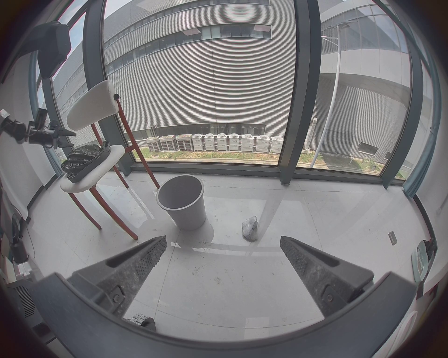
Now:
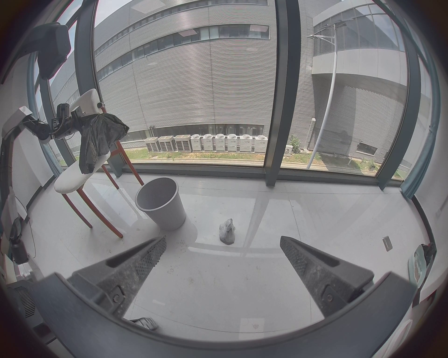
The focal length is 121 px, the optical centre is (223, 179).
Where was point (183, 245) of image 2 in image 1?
[206, 245]
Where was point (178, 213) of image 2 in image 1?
[201, 212]
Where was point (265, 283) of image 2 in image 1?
[290, 276]
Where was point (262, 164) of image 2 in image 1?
[275, 163]
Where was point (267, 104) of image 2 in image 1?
[285, 105]
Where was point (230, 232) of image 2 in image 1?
[255, 229]
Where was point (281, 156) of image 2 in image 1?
[298, 155]
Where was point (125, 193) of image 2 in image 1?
[134, 192]
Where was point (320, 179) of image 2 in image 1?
[330, 178]
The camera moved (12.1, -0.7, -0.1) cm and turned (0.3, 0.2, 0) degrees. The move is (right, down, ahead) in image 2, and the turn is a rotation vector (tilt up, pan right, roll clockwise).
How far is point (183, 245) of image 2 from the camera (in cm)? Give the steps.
Match in image 1: (206, 245)
Lens distortion: too large to triangulate
Estimated depth ~ 56.9 cm
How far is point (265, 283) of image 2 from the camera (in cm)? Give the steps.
Match in image 1: (290, 276)
Lens distortion: too large to triangulate
Estimated depth ~ 41.6 cm
